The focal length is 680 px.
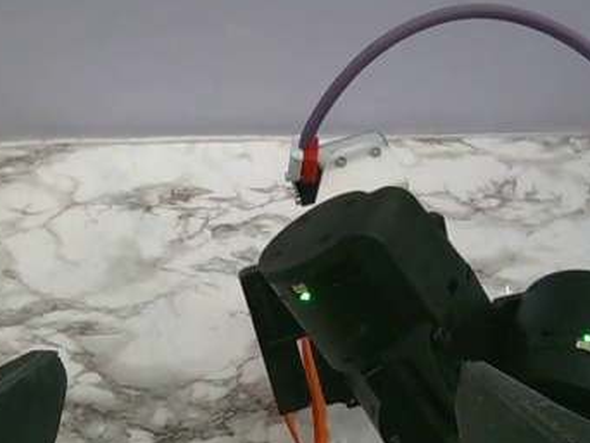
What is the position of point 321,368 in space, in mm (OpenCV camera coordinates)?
(16, 89, 402)

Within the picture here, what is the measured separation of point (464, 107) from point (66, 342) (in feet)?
1.732

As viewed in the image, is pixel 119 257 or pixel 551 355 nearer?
pixel 551 355

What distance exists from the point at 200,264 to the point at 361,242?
34.9cm

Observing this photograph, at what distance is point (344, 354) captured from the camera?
28.5 centimetres

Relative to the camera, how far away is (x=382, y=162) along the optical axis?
14.59 inches

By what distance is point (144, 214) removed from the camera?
2.029ft

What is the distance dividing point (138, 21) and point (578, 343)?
1.593 ft

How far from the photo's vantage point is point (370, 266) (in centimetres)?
26.5

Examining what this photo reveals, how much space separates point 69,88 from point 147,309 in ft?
0.759

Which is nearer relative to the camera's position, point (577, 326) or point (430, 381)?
point (577, 326)

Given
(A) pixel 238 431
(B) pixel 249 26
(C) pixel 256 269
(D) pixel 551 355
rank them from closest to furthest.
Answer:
(D) pixel 551 355 → (C) pixel 256 269 → (A) pixel 238 431 → (B) pixel 249 26

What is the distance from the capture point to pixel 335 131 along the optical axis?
2.541 feet

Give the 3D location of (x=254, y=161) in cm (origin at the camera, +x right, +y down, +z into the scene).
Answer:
(-4.2, -6.1, 70.7)

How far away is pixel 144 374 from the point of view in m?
0.502

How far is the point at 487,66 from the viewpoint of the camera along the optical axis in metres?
0.769

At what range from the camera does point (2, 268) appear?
1.781 ft

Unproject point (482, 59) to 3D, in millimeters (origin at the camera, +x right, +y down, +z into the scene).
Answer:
(204, -175, 760)

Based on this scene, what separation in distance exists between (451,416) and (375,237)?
9.2 cm

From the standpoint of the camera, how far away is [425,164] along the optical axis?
767 millimetres

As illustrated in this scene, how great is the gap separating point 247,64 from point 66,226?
0.236 metres

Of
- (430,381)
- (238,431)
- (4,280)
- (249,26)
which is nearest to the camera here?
(430,381)

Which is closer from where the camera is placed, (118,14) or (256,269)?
(256,269)
